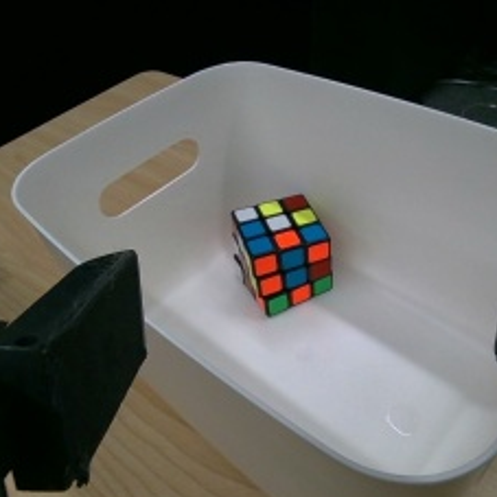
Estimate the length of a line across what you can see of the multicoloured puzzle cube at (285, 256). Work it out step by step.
Actual size ≈ 7.6 cm
Edges: (265, 201), (301, 300)
Apparent size = √((301 - 265)² + (300 - 201)²) = 105 px
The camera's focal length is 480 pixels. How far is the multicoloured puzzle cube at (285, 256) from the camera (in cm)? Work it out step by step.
Distance = focal length · actual size / apparent size = 480 · 7.6 / 105 = 34.7 cm
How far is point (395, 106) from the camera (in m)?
0.27
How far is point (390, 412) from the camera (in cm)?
29.4
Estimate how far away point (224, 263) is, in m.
0.39
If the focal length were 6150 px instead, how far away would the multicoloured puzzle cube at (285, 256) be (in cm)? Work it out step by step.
Distance = focal length · actual size / apparent size = 6150 · 7.6 / 105 = 445.1 cm
